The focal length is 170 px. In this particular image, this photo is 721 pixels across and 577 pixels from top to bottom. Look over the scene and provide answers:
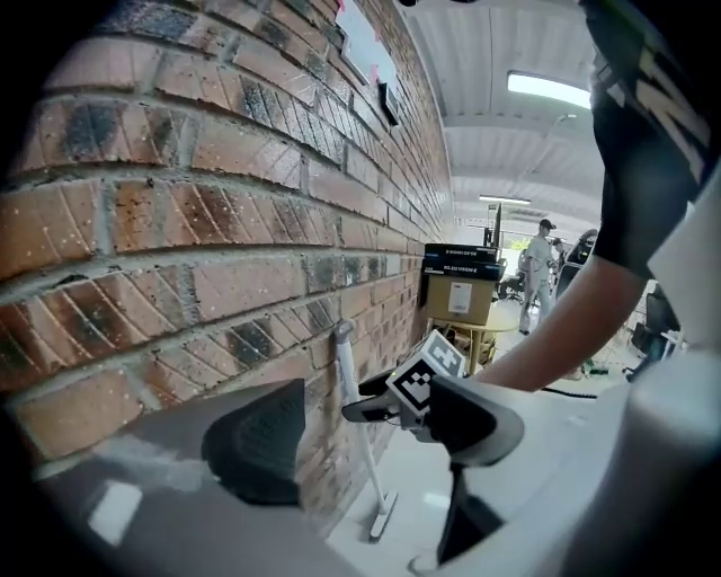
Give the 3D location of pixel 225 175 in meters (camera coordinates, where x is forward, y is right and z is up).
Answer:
(0.098, -0.113, 0.096)

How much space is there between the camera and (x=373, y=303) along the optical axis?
0.38 m

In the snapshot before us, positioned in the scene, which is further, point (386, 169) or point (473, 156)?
point (473, 156)

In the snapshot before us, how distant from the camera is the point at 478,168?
2422 millimetres

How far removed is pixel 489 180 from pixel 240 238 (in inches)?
164.06

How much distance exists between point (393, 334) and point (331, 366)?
0.33 m

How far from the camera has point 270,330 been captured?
16.5 centimetres

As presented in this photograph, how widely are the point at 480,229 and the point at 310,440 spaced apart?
5612 mm

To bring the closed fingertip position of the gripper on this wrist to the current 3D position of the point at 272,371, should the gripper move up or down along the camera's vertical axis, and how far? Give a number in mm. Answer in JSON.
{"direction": "down", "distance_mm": 35}

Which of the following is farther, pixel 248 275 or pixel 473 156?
pixel 473 156

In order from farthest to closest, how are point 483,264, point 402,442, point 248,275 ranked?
point 402,442 → point 483,264 → point 248,275

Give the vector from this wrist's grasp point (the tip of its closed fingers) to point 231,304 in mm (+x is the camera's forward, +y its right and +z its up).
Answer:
(16, -124, 44)

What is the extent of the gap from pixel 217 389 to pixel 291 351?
9.2 cm

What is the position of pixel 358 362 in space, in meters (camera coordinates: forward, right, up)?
(0.360, -0.015, -0.152)

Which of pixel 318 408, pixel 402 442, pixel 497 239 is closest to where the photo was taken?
pixel 318 408

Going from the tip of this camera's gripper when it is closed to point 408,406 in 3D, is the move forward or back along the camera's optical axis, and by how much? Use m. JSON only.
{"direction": "forward", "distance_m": 0.075}

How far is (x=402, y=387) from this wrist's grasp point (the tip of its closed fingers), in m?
0.11

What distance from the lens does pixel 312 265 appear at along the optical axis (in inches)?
8.12

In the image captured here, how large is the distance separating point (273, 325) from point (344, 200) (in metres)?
0.20

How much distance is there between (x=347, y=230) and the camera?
0.26 m

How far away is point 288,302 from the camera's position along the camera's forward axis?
182 millimetres

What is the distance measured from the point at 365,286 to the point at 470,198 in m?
4.80

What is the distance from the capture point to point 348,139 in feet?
0.70

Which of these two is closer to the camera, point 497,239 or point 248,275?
point 248,275

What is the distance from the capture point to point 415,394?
0.18m

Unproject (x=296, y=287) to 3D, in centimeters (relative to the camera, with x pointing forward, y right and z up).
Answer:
(19.0, -8.0, 0.7)

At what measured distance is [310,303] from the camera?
0.21 metres
